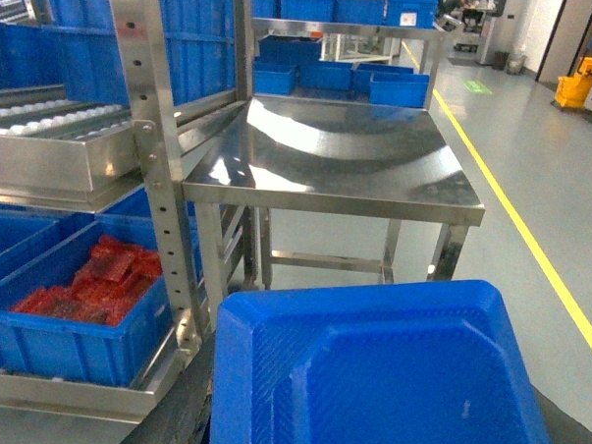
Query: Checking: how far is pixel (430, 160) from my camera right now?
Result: ~86.9cm
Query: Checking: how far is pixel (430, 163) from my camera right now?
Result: ~85.2cm
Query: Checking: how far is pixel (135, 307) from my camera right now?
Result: ~84.0cm
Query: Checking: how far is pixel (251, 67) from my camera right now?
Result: ~122.1cm
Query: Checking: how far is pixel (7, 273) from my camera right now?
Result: ~102.3cm
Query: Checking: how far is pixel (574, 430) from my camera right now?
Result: ~6.5cm
